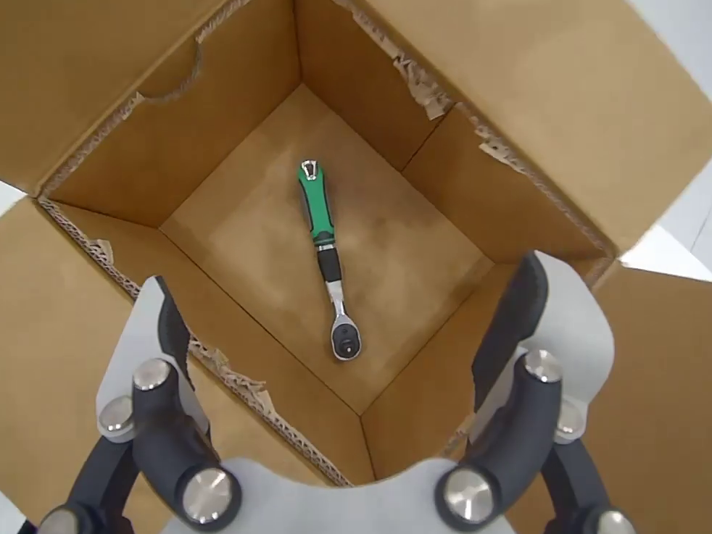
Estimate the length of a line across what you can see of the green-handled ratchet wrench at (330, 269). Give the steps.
Actual size ≈ 20.3 cm
Opposite edges: (307, 160), (349, 359)
Apparent size = √((349 - 307)² + (359 - 160)²) = 203 px
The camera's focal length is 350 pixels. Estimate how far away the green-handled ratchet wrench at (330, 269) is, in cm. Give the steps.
Depth = focal length × actual size / apparent size = 350 × 20.3 / 203 = 35.0 cm
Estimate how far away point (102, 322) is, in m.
0.202
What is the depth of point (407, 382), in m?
0.341
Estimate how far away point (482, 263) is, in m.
0.391
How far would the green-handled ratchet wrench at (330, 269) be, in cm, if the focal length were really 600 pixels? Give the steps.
Depth = focal length × actual size / apparent size = 600 × 20.3 / 203 = 60.0 cm
